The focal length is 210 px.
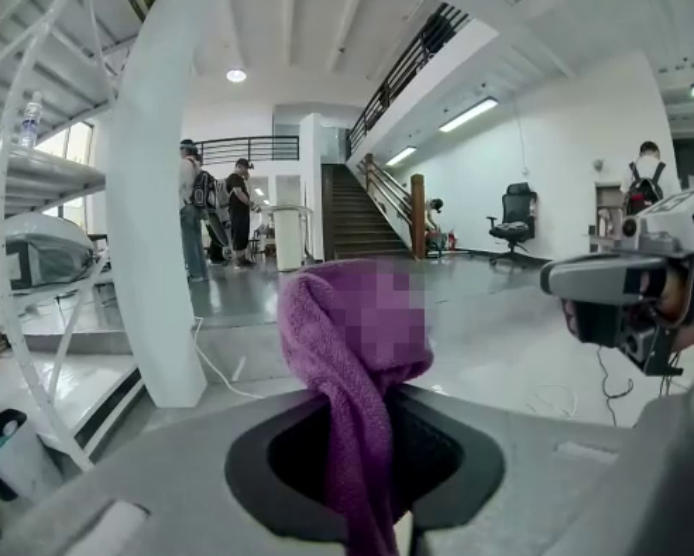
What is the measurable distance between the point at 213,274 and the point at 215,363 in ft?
6.75

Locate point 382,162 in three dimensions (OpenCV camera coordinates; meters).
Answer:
(0.912, -3.040, 5.165)

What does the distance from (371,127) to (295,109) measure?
2956 mm

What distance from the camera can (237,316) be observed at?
1.04 metres

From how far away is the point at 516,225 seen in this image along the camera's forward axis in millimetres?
2223

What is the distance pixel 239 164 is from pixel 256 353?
2.89m

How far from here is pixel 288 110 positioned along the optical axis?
566.3 cm

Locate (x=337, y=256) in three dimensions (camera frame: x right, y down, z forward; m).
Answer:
(-0.132, -0.310, 3.005)

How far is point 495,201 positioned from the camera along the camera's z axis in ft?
9.36

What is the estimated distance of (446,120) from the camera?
125.47 inches

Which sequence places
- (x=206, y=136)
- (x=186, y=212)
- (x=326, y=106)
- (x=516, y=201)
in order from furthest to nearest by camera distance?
(x=326, y=106), (x=206, y=136), (x=516, y=201), (x=186, y=212)

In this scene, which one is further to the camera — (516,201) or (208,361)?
(516,201)

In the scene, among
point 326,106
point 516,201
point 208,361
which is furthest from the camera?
point 326,106

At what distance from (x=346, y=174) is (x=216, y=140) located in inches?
158.27

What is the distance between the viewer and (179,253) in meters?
0.84

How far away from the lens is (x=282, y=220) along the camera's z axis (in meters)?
2.35

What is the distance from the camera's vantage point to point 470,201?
3.37 m

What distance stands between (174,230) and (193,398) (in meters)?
0.74

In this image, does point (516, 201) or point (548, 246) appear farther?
point (516, 201)

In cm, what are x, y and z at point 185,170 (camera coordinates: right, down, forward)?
(-169.7, -111.7, 181.8)

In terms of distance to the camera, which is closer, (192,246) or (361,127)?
(192,246)

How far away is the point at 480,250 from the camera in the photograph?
3.30 m

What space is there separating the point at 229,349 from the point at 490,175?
158.39 inches
